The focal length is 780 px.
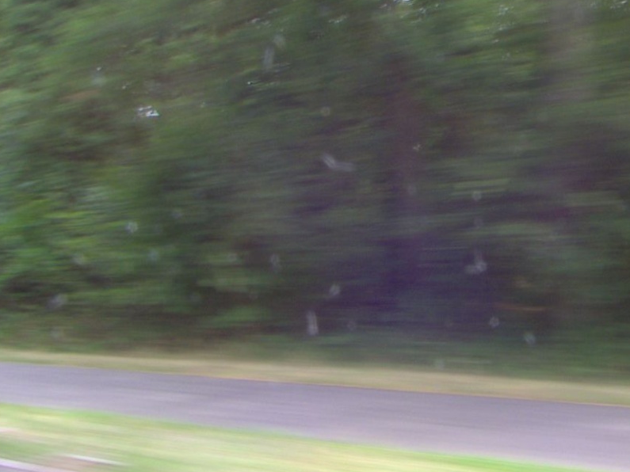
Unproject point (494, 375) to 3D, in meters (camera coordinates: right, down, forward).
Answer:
(2.77, 2.08, 11.68)

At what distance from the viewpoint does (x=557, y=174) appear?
11568 mm

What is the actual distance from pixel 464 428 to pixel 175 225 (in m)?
9.55

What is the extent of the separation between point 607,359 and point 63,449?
7550 mm

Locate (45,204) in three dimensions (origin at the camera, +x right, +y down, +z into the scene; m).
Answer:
(-7.61, -0.82, 23.67)

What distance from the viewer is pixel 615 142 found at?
1339 cm

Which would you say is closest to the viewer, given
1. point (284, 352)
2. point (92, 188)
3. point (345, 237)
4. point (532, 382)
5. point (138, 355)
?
point (532, 382)

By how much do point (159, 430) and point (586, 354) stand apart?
22.0 ft

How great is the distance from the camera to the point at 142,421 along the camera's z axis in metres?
9.24

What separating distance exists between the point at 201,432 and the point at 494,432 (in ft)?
10.2

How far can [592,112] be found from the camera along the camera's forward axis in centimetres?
1059

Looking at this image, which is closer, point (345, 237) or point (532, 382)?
point (532, 382)

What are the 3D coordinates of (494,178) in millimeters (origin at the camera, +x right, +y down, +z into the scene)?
(2556, -787, 10889)

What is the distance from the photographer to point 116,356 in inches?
647

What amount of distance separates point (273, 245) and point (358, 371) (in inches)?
157

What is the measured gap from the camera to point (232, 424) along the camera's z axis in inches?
349

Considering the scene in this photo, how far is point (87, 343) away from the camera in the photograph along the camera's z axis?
1867 centimetres

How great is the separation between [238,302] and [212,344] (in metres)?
1.21

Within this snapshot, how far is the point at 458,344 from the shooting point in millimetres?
13444

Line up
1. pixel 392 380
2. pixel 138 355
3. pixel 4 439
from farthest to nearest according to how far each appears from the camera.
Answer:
pixel 138 355 > pixel 392 380 > pixel 4 439

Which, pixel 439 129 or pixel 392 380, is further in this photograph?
pixel 439 129

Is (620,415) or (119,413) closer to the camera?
(620,415)

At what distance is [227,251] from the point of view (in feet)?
49.2
